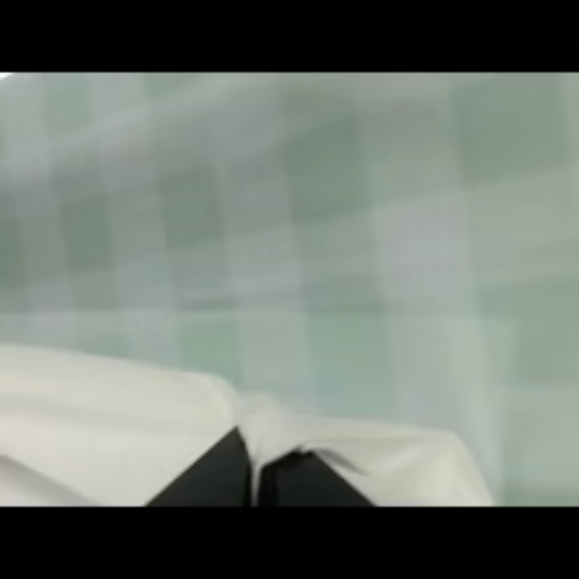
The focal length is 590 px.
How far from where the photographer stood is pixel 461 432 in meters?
0.28

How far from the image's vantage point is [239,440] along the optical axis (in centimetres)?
17.5

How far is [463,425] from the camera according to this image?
0.920 ft

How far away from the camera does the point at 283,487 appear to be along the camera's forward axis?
0.479ft

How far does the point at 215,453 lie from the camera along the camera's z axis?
0.16 metres

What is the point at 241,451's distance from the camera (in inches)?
6.47
